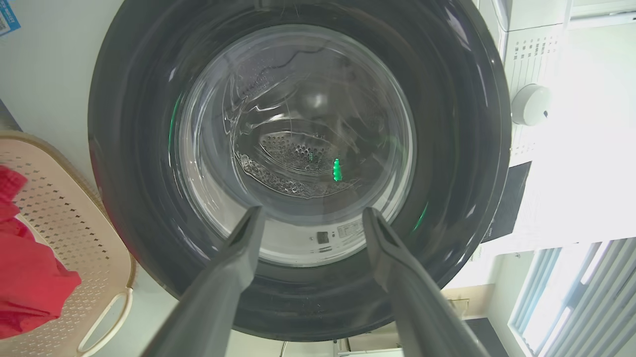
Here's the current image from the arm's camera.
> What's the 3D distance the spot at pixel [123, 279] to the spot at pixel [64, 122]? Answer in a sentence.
The distance from the spot at pixel [123, 279] to the spot at pixel [64, 122] is 23.8 cm.
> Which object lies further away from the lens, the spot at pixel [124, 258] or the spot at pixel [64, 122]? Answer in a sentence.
Of the spot at pixel [124, 258] and the spot at pixel [64, 122], the one farther from the camera is the spot at pixel [124, 258].
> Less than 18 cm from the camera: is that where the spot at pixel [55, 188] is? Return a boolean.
false
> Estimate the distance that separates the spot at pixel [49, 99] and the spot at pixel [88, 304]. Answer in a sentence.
The spot at pixel [88, 304] lies at a distance from the spot at pixel [49, 99] of about 28.6 cm.
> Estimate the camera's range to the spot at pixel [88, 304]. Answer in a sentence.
In this image, the depth of the spot at pixel [88, 304] is roughly 32.9 cm.
